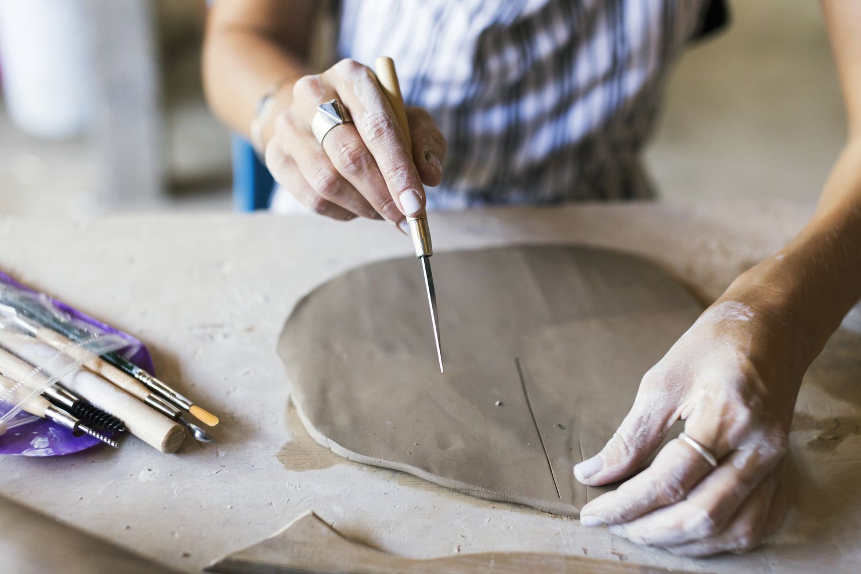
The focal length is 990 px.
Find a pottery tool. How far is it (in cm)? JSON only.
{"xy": [423, 218], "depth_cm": 48.4}
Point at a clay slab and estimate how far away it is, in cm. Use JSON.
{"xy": [495, 355], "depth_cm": 55.2}
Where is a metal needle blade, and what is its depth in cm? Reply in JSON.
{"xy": [432, 306], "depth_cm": 50.6}
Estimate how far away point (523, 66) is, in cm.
67.2
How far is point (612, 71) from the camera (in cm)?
68.3
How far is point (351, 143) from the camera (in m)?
0.485
